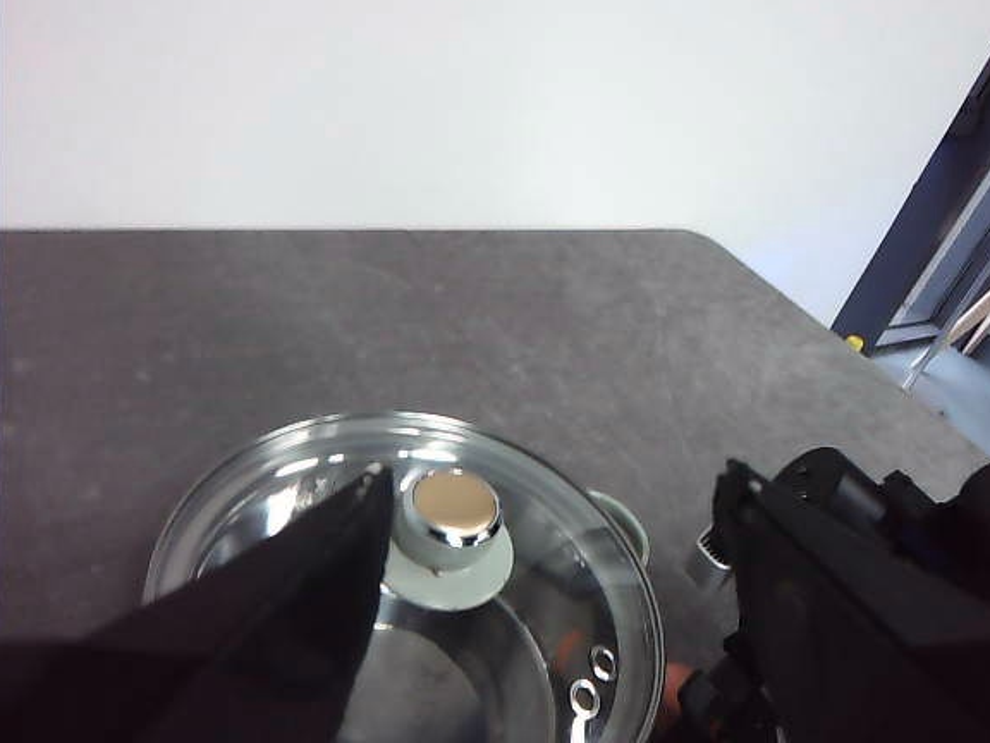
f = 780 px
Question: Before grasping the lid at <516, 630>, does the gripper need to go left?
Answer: Yes

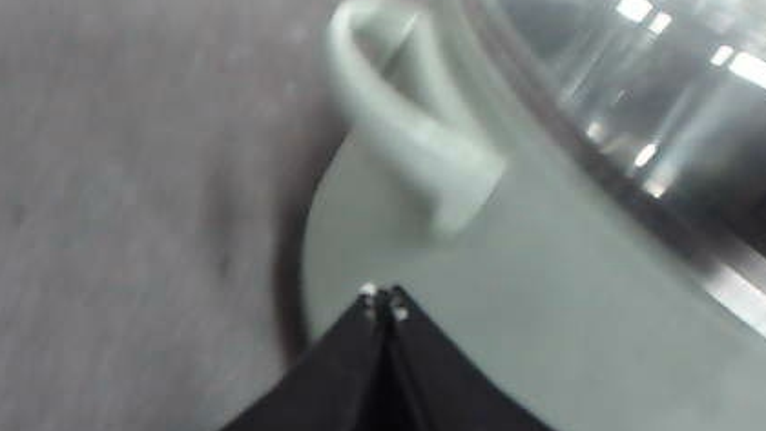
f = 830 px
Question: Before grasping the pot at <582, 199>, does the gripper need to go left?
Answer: No

